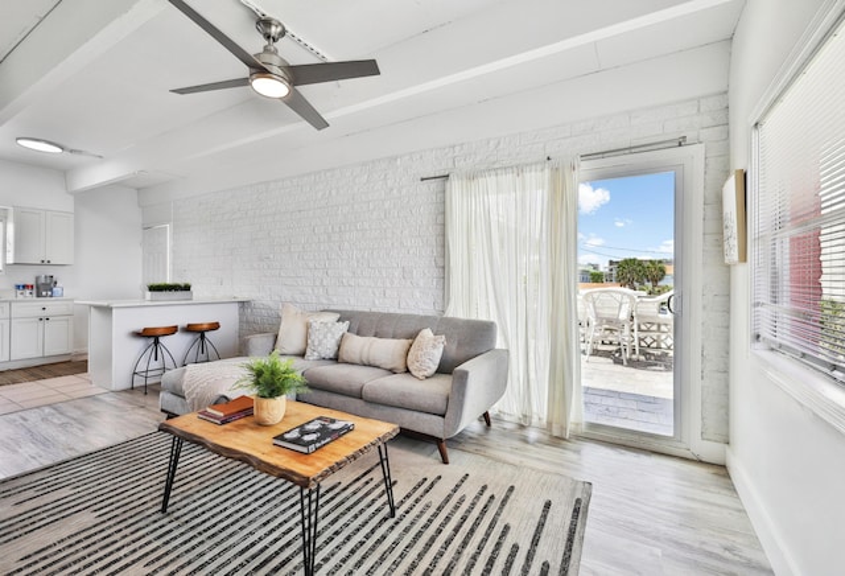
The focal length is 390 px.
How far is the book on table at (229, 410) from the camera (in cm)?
210.0
